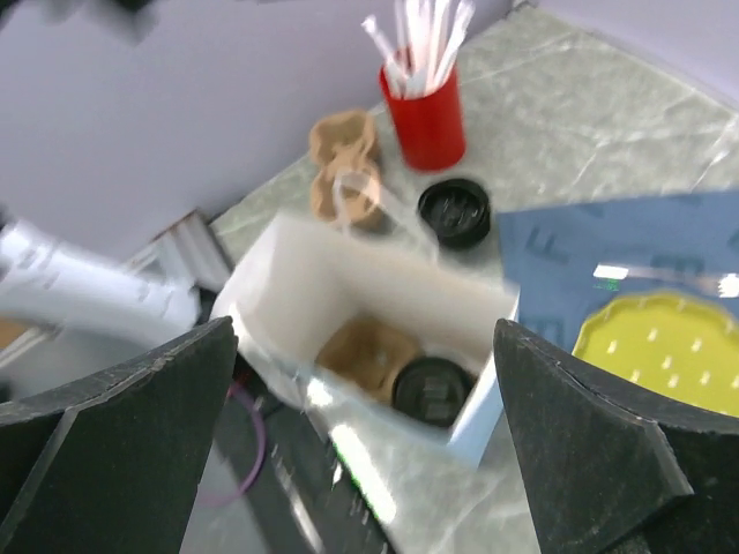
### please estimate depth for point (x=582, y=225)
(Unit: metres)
0.597

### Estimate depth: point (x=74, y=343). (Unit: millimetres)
728

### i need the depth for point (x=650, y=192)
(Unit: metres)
0.604

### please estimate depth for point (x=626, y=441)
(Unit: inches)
2.7

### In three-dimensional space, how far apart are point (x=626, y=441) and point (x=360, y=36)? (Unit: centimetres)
79.8

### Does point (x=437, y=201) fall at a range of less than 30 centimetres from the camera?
No

